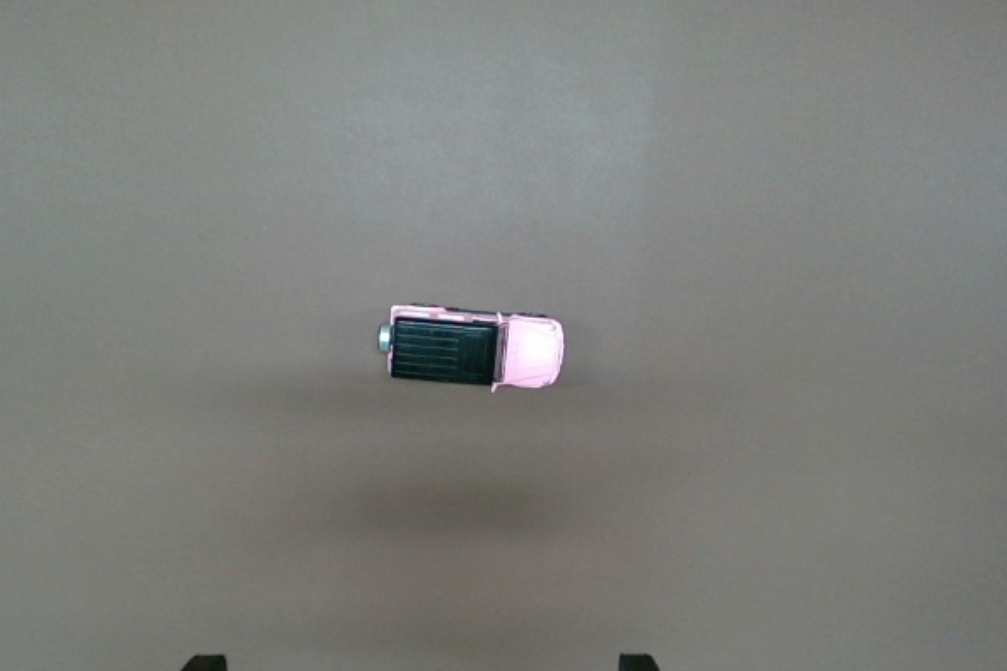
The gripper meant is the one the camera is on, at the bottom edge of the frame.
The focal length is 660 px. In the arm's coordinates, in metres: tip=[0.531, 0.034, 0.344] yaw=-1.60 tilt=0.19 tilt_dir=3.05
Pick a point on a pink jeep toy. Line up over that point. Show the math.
Pink jeep toy: at (477, 350)
Going straight down, the gripper lands at: (456, 384)
Gap right in the image ≈ 0.015 m
Gap up in the image ≈ 0.024 m
Image right, in the arm's axes = (cos(yaw), sin(yaw)) = (cos(-1.60), sin(-1.60)) = (-0.029, -1.000)
Image up, in the arm's axes = (-sin(yaw), cos(yaw)) = (1.000, -0.029)
Move = gap right * image right + gap up * image up = 0.015 * (-0.029, -1.000) + 0.024 * (1.000, -0.029) = (0.024, -0.016) m
New position = tip + move = (0.531, 0.034) + (0.024, -0.016) = (0.555, 0.018) m
Distance to move = sqrt(0.024^2 + (-0.016)^2) = 0.029 m
Lined up to begin with (within 0.02 m)? 0.029 >= 0.02, so no
